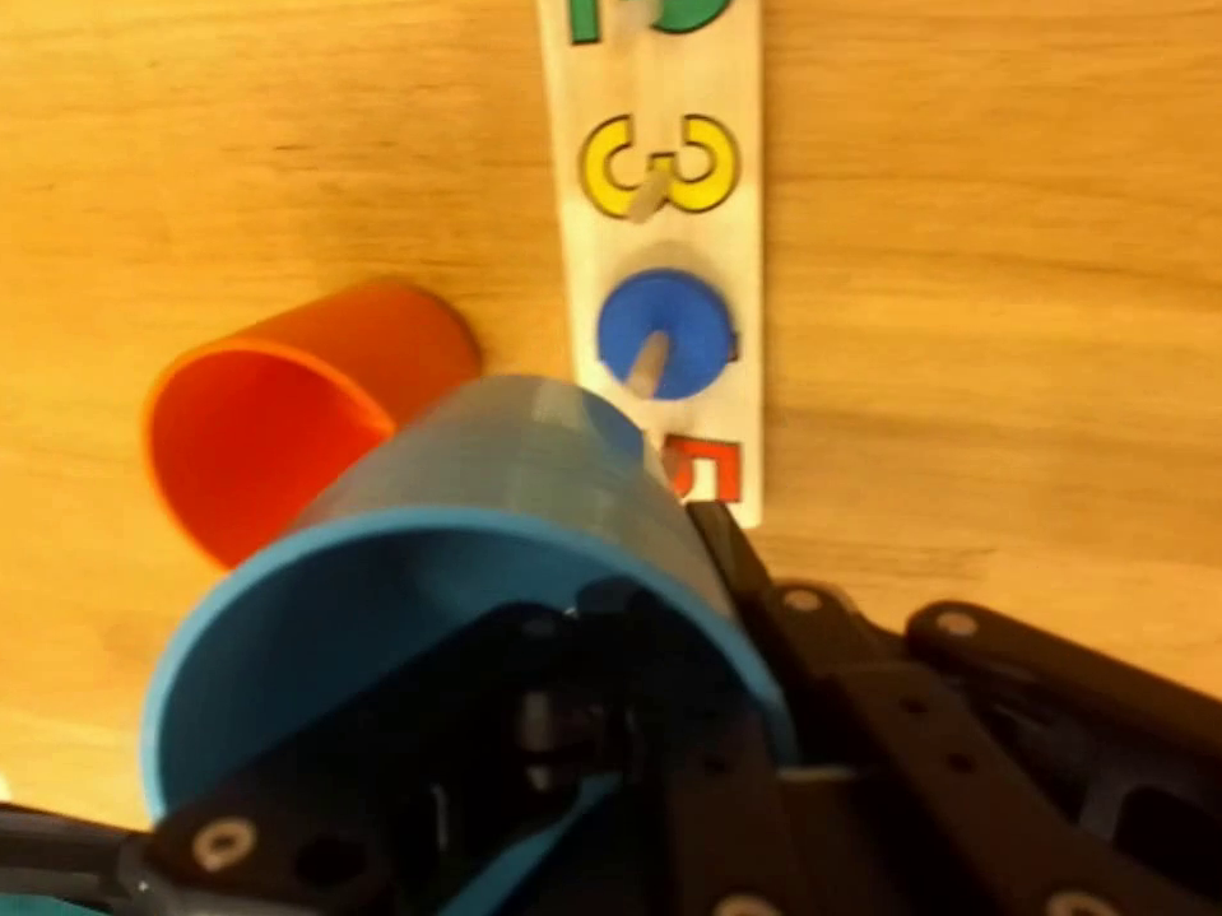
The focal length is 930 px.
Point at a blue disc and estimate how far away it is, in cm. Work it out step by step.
Position in the image: (667, 312)
Edge pixels: (616, 285), (713, 381)
Apparent span = sqrt((713 - 616)^2 + (381 - 285)^2) = 136 px
Actual span ≈ 3.8 cm
Depth = focal length * actual span / apparent span = 930 * 3.8 / 136 = 26.0 cm
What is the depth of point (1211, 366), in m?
0.24
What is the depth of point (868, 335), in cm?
26.2
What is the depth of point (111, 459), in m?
0.36
